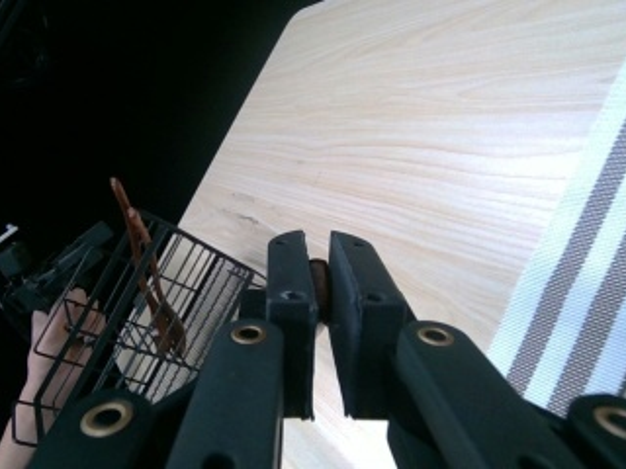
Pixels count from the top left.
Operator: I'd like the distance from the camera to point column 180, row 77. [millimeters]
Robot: Depth: 1122 mm.
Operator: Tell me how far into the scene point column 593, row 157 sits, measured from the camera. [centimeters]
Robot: The depth is 26.3 cm.
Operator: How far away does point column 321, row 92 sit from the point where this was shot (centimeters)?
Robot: Roughly 50.9 cm from the viewpoint.
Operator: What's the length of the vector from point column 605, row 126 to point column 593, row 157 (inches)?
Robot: Around 0.8 in, point to point.
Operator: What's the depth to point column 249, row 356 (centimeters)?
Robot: Around 6.5 cm.
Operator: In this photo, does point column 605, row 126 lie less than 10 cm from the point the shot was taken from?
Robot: No.
